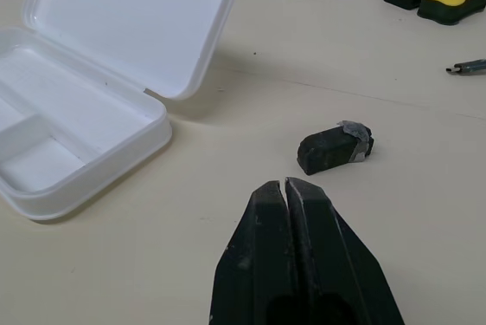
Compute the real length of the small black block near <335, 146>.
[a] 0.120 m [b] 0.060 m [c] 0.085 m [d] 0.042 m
d
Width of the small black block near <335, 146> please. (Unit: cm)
2.1 cm.
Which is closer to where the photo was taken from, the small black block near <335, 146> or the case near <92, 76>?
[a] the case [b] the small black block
b
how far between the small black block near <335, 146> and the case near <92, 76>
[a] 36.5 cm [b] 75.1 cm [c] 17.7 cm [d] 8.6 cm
c
